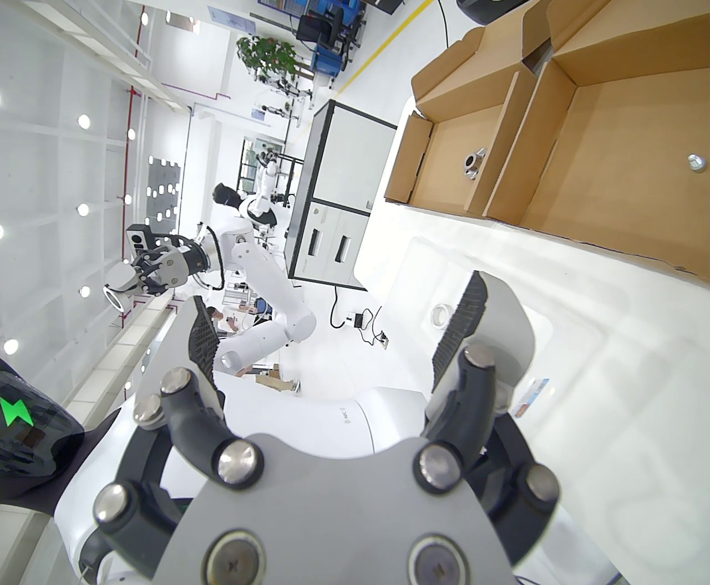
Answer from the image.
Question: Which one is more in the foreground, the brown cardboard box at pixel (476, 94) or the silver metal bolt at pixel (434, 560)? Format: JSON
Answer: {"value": "silver metal bolt"}

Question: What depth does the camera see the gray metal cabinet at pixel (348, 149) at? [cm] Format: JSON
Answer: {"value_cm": 103.3}

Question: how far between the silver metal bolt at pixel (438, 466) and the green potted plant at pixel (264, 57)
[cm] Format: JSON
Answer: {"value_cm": 531.3}

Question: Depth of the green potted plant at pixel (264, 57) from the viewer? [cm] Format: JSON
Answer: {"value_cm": 389.2}

